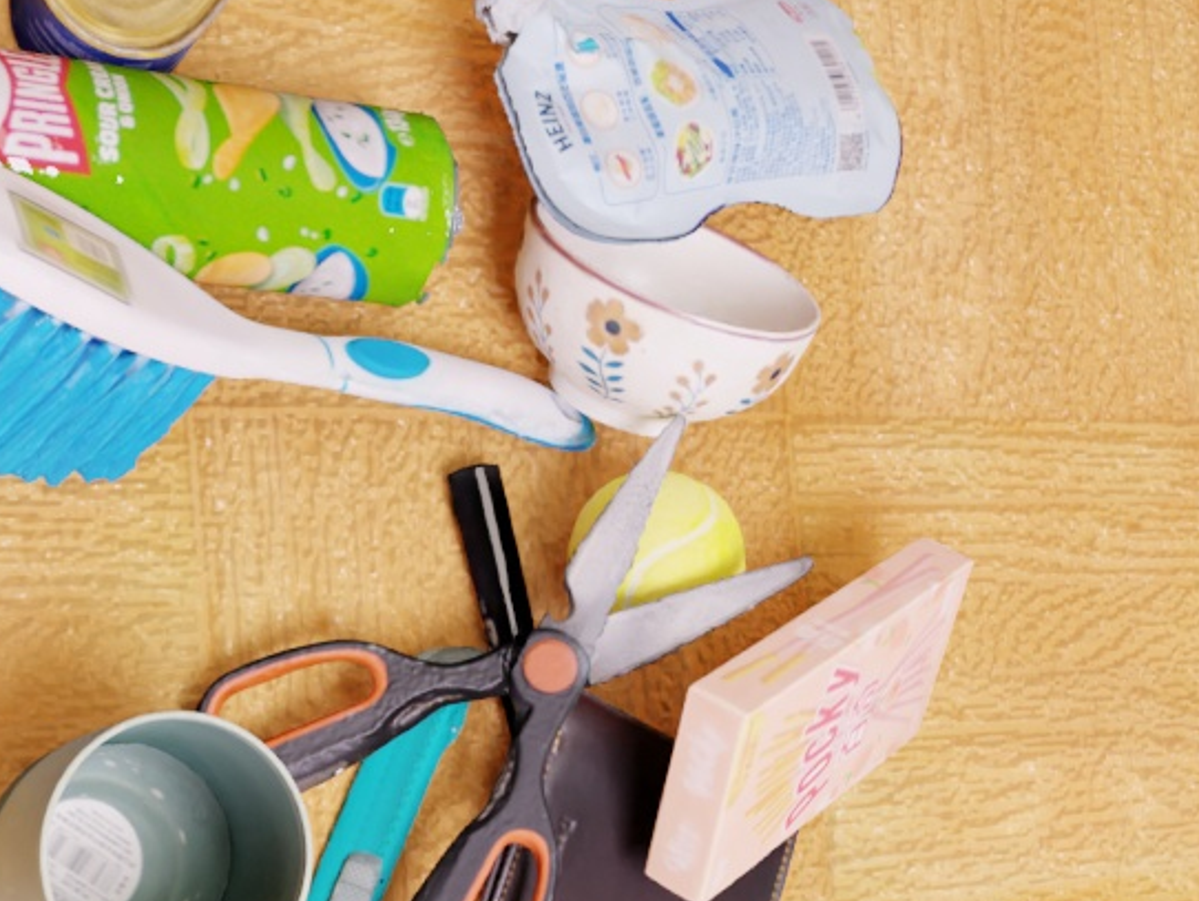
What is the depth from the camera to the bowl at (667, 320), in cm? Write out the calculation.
Edge pixels: (520, 318), (820, 318)
True size across the view ≈ 11.0 cm
Size in the image = 820 - 520 = 300 px
Focal length ≈ 2030 px
Distance from the camera = focal length · true size / size in the image = 2030 · 11.0 / 300 = 74.4 cm
